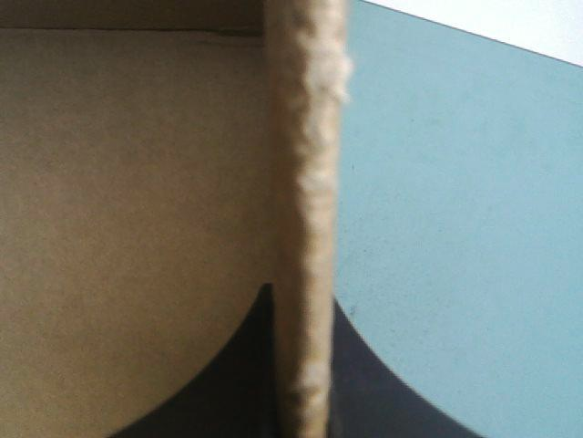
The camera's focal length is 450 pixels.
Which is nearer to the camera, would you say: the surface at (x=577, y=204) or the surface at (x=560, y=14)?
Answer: the surface at (x=577, y=204)
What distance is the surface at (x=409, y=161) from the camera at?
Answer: Somewhere near 47.2 centimetres.
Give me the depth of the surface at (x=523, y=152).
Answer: 48.2 centimetres, roughly.
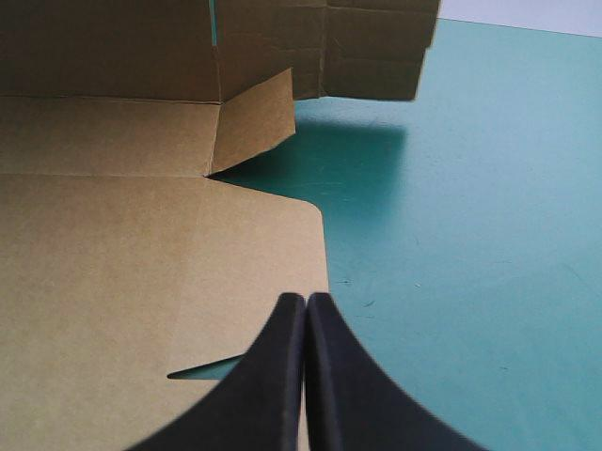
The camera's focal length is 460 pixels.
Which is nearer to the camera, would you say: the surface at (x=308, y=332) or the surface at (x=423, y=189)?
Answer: the surface at (x=308, y=332)
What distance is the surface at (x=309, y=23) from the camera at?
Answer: Somewhere near 41.1 centimetres.
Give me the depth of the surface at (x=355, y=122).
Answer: 48.0 centimetres, roughly.
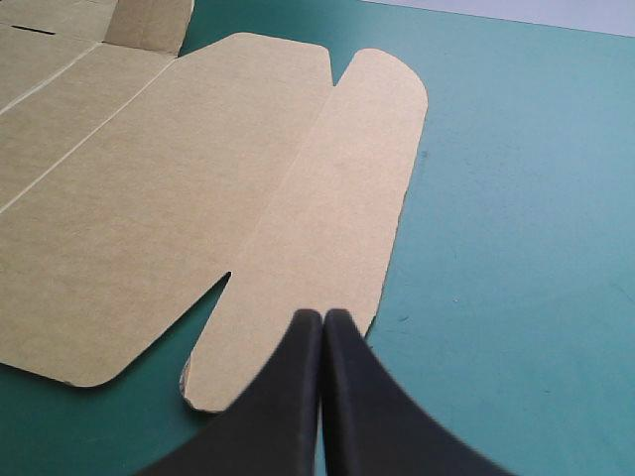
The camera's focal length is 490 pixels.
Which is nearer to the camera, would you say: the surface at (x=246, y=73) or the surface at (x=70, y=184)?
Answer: the surface at (x=70, y=184)
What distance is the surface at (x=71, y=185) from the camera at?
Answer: Somewhere near 38.8 centimetres.
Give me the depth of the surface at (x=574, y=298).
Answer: 33.3 centimetres, roughly.
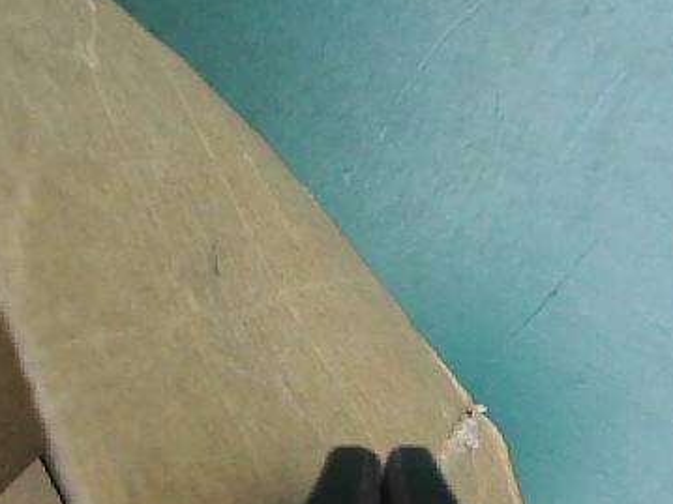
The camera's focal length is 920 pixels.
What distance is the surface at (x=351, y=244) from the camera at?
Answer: Somewhere near 26.5 centimetres.
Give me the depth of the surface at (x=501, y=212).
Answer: 26.0 centimetres, roughly.
